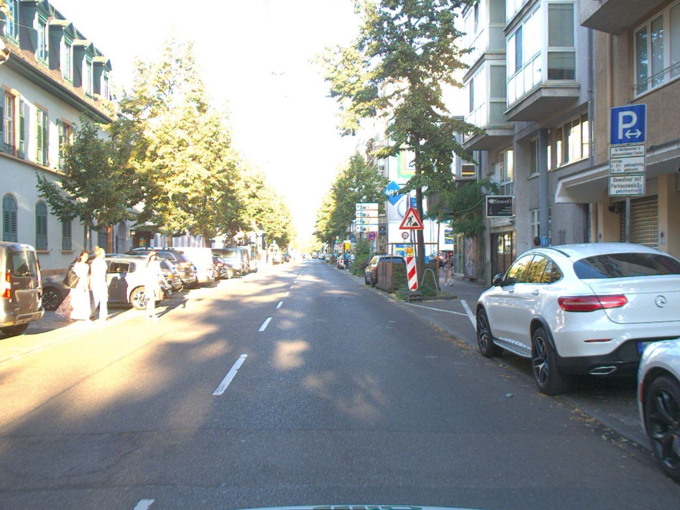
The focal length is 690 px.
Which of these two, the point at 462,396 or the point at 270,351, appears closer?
the point at 462,396

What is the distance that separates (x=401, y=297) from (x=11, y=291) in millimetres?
13470

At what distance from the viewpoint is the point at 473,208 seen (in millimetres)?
30166

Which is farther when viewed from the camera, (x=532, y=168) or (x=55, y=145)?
(x=55, y=145)

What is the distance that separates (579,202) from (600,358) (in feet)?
38.3

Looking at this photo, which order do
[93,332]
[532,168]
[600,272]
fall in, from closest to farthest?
1. [600,272]
2. [93,332]
3. [532,168]

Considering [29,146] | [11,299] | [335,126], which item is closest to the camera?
[11,299]

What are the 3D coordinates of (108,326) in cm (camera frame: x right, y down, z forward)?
(-534, 157, 1574)

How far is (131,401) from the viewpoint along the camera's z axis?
23.8 ft

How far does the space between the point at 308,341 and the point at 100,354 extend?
136 inches

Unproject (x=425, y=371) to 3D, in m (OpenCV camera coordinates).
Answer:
(1.15, 1.50, 9.28)

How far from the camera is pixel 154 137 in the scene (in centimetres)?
3578

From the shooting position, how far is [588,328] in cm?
702

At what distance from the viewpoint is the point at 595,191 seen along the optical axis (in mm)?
17691

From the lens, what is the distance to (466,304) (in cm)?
1985

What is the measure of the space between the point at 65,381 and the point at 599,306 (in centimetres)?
647

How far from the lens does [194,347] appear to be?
1146cm

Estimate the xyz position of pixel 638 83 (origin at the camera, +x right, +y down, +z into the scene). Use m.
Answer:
(7.18, -3.93, 16.59)

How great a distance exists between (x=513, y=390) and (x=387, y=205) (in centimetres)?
6176

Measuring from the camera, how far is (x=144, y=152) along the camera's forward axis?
3342 cm

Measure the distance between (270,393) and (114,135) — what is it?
3087 centimetres

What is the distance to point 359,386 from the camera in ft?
26.0

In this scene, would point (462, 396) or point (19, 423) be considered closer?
point (19, 423)
